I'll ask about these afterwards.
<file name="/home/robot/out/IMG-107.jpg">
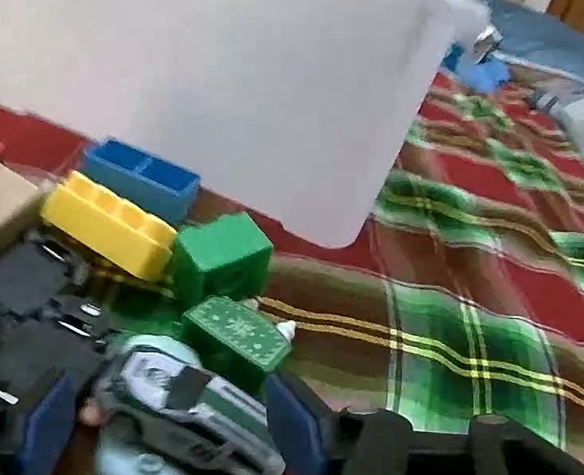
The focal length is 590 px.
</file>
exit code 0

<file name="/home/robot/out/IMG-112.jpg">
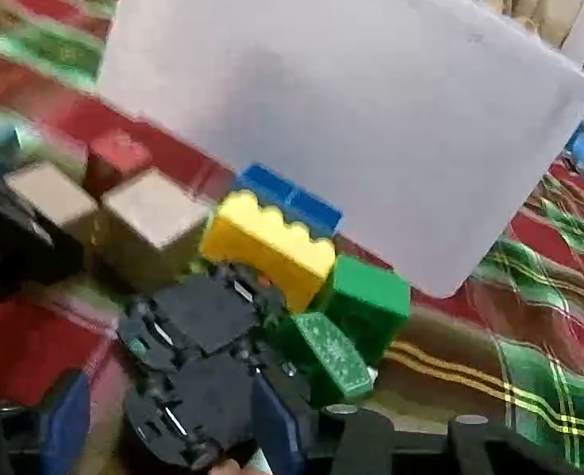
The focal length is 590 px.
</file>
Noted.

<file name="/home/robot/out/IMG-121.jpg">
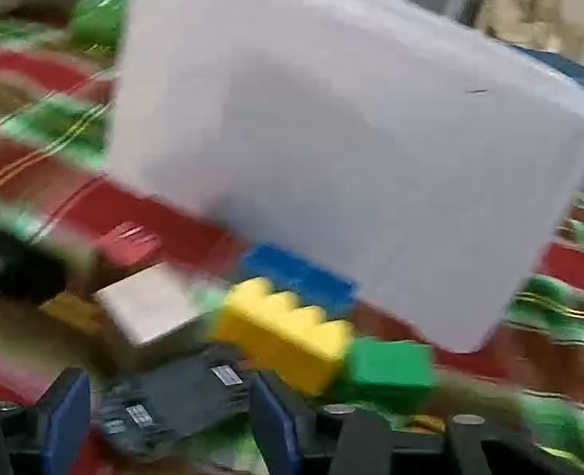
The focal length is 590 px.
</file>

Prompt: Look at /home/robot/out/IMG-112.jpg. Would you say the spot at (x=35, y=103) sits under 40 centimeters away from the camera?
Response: yes

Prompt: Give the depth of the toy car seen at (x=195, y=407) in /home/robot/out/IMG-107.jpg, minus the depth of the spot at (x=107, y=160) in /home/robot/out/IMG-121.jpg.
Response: -16.9 centimeters

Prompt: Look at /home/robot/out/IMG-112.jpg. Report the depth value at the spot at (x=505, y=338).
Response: 29.0 centimeters

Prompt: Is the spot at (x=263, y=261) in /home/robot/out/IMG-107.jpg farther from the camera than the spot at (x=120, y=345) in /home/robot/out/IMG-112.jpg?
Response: yes

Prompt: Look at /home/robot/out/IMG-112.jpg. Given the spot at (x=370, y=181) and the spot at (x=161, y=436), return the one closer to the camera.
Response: the spot at (x=161, y=436)

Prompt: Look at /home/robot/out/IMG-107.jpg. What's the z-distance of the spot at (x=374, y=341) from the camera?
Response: 23.6 centimeters

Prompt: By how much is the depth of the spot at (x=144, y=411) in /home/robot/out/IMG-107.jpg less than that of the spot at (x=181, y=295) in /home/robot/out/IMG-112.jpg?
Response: 4.2 centimeters

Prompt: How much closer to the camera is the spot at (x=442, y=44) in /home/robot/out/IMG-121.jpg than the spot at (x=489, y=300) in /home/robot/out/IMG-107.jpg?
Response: 6.8 centimeters

